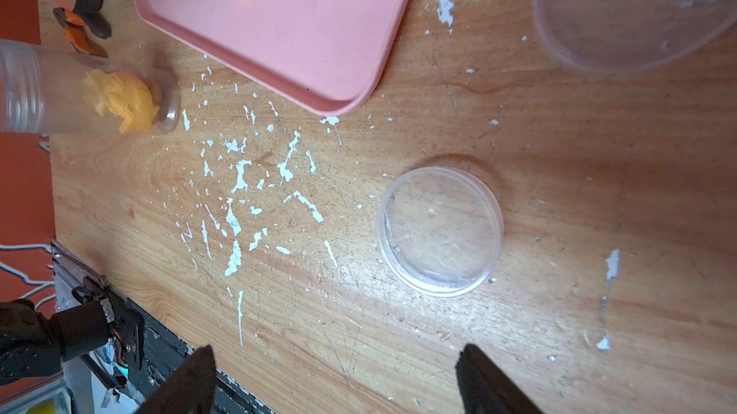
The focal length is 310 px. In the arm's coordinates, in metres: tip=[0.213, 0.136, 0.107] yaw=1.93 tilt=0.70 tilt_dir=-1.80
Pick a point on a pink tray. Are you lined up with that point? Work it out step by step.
Pink tray: pixel (305, 35)
Spot straight below the gripper: (438, 270)
Offset right in the image ~ -0.094 m
Offset up in the image ~ 0.136 m
Image right, in the arm's axes = (cos(yaw), sin(yaw)) = (cos(1.93), sin(1.93)) = (-0.352, 0.936)
Image up, in the arm's axes = (-sin(yaw), cos(yaw)) = (-0.936, -0.352)
Move = offset right * image right + offset up * image up = -0.094 * (-0.352, 0.936) + 0.136 * (-0.936, -0.352) = (-0.094, -0.136) m
Goal = tip + move = (0.213, 0.136) + (-0.094, -0.136) = (0.119, 0.000) m
Length of the move = sqrt((-0.094)**2 + (-0.136)**2) = 0.165 m
Lined up (within 0.02 m)? 0.165 >= 0.02, so no
